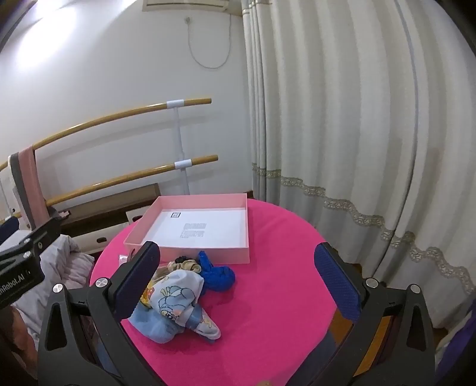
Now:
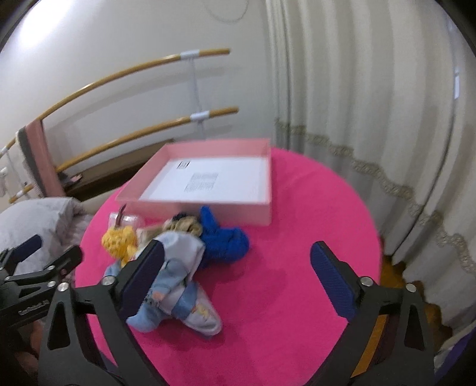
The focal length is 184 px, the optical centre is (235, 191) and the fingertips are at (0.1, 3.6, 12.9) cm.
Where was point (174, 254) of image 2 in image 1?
[185, 285]
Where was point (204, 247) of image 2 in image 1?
[203, 280]
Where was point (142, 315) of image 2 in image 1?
[162, 328]
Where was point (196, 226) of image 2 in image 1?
[196, 266]
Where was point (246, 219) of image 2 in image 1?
[231, 259]
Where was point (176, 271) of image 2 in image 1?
[188, 295]
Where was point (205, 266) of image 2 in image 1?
[204, 293]
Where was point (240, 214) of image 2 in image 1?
[226, 256]
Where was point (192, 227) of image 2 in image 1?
[193, 266]
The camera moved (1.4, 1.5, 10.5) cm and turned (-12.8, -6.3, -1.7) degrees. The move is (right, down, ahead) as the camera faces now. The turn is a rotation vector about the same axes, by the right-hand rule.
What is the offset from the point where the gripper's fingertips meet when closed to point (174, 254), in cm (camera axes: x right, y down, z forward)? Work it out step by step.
Same point in image 1: (185, 285)
Lens distortion: too large to triangulate
Depth ~ 18.4 cm
Right of the camera ~ -6.7 cm
Down from the camera ~ 6.9 cm
From the fingertips = (right, down, depth) - fingertips = (-6.7, 6.9, 18.4) - (0.1, 3.6, 12.9) = (-6.8, 3.3, 5.5) cm
If I closed now, would that point be between the fingertips? no
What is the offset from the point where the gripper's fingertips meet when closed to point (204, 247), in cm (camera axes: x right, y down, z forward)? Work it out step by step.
Same point in image 1: (203, 280)
Lens distortion: too large to triangulate
Depth ~ 22.4 cm
Right of the camera ~ -4.0 cm
Down from the camera ~ 7.2 cm
From the fingertips = (right, down, depth) - fingertips = (-4.0, 7.2, 22.4) - (0.1, 3.6, 12.9) = (-4.1, 3.6, 9.5) cm
If I closed now, would that point be between the fingertips? no
